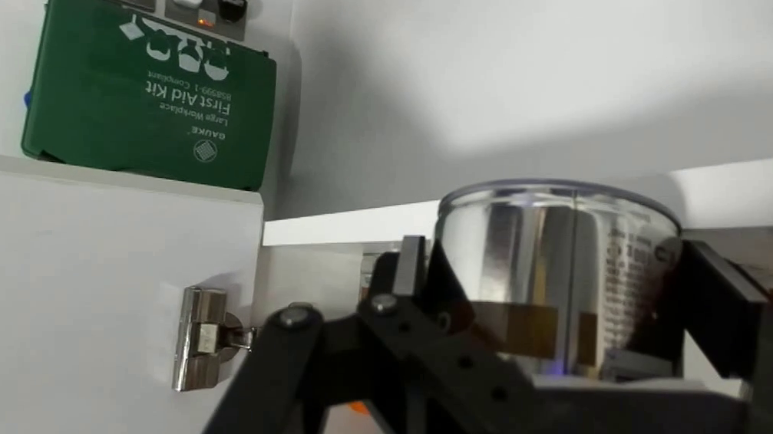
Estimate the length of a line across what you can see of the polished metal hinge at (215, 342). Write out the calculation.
Physical size ≈ 6.4 cm
Opposite edges: (210, 387), (222, 290)
Size in pixels = √((222 - 210)² + (387 - 290)²) = 98 px
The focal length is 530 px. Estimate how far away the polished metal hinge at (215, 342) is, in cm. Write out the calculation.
Depth = focal length × physical size / size in pixels = 530 × 6.4 / 98 = 34.6 cm
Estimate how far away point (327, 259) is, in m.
0.423
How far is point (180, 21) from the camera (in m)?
0.966
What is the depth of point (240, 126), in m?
0.915
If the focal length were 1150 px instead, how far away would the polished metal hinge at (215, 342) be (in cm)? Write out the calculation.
Depth = focal length × physical size / size in pixels = 1150 × 6.4 / 98 = 75.1 cm
